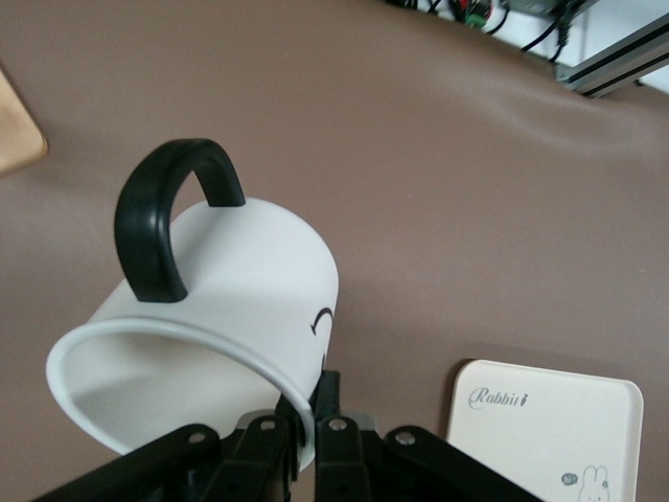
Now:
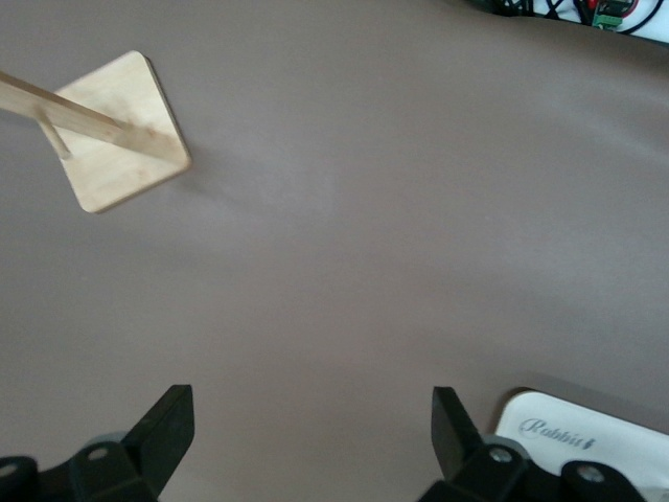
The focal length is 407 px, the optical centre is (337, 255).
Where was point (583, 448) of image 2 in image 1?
[521, 404]
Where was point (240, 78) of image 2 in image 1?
[115, 44]
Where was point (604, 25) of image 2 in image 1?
[475, 24]
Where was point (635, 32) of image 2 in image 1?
[495, 34]
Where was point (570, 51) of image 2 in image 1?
[453, 43]
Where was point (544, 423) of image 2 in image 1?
[487, 390]
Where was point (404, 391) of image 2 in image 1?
[357, 393]
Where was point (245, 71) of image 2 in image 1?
[120, 35]
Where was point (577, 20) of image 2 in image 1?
[452, 17]
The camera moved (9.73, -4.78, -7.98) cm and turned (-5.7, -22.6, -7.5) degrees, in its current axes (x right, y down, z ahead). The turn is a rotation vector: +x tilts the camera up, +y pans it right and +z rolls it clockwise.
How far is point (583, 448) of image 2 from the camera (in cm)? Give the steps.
Same point in image 1: (521, 404)
Lens distortion: small
Without the rotation = (521, 404) rotated by (5.7, 22.6, 7.5) degrees = (729, 438)
Shift in x = 729 − 583 = 146 px
Pixels from centre = 729 − 337 = 392 px
Depth = (focal length × move right − pixels from centre × move ahead) / shift = (407 × 9.73 − 392 × (-7.98)) / 146 = (3960.11 − (-3128.16)) / 146 = 7088.27 / 146 = 48.5 cm
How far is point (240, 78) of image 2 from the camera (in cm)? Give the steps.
Same point in image 1: (115, 44)
Lens distortion: small
Without the rotation = (115, 44) rotated by (5.7, 22.6, 7.5) degrees = (316, 1)
Shift in y = 1 − 78 = -77 px
Pixels from centre = 1 − 255 = -254 px
Depth = (focal length × move down − pixels from centre × move ahead) / shift = (407 × (-4.78) − (-254) × (-7.98)) / (-77) = (-1945.46 − 2026.92) / (-77) = -3972.38 / (-77) = 51.6 cm
